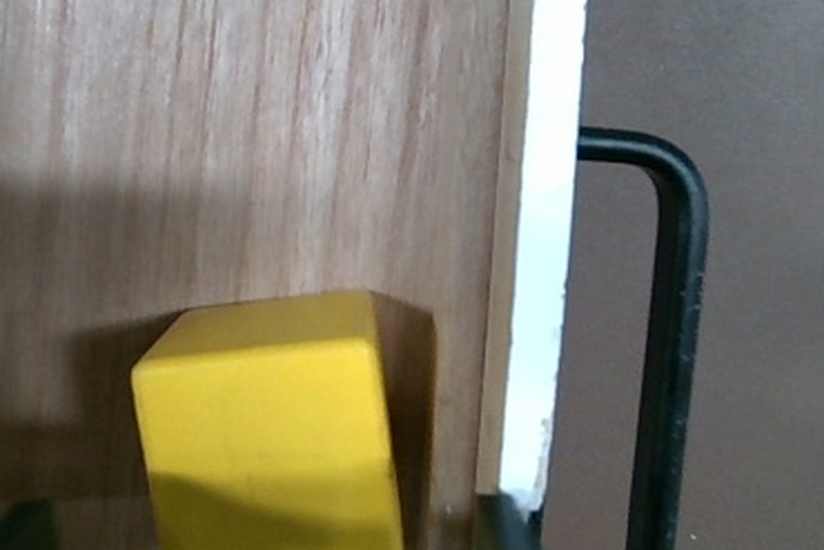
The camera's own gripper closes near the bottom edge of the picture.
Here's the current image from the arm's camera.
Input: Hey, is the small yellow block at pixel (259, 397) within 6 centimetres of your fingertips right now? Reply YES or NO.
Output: YES
